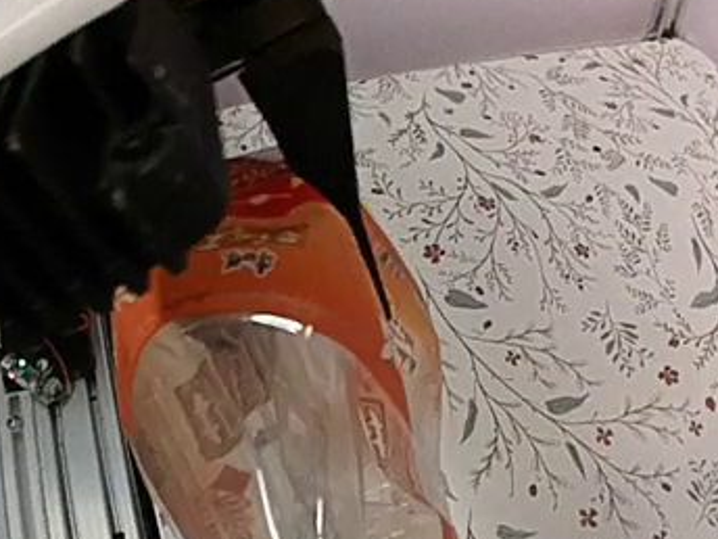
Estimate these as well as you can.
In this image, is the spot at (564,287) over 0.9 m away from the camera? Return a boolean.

false

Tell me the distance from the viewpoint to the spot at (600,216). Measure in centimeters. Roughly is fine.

Maybe 60 cm.

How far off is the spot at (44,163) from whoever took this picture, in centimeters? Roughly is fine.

Its depth is about 6 cm.

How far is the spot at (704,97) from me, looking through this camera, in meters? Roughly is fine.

The camera is 0.73 m from the spot at (704,97).

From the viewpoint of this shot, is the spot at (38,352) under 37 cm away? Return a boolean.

false

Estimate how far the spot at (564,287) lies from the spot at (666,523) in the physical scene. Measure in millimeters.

It comes to 199 mm.

